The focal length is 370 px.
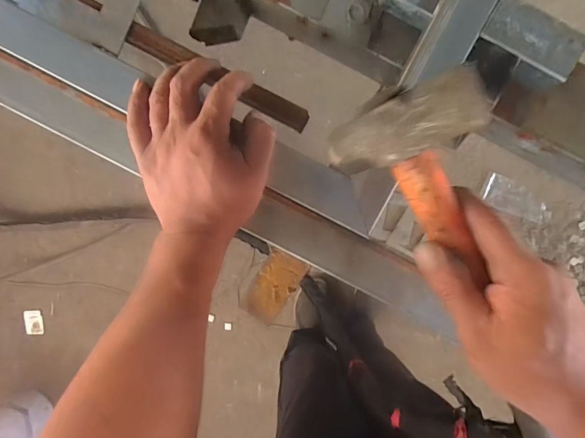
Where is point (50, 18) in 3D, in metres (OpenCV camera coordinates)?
(-0.219, -0.182, 0.340)

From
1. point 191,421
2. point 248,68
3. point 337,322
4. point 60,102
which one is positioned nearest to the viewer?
point 191,421

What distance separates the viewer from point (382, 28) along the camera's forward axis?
1.161ft

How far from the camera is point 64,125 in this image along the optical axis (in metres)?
0.339

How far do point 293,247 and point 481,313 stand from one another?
16.6 centimetres

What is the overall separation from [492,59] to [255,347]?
109.9 centimetres

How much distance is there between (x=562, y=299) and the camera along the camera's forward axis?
0.213 meters

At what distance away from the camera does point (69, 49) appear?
33.6cm

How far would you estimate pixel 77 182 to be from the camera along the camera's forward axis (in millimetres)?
1152

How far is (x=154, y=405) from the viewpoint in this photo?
8.90 inches

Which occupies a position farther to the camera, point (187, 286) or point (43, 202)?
point (43, 202)

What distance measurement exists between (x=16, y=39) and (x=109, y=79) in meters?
0.087

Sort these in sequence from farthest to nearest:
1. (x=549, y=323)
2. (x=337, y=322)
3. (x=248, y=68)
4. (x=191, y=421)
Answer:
(x=248, y=68) → (x=337, y=322) → (x=191, y=421) → (x=549, y=323)

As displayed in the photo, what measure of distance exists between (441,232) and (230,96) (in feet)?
0.626

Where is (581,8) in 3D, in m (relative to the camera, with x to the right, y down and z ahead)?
(0.818, -0.596, 1.060)

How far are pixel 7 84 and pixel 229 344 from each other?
1.018 meters

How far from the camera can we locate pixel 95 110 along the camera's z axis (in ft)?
1.085

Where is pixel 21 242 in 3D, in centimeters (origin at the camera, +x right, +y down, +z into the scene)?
(-84.3, 7.2, 116.4)

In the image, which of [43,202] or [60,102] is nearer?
[60,102]

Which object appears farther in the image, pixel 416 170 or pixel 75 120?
pixel 75 120

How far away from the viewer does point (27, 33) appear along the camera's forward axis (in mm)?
334

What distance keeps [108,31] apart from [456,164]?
1.009 meters

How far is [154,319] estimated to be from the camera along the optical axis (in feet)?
0.831
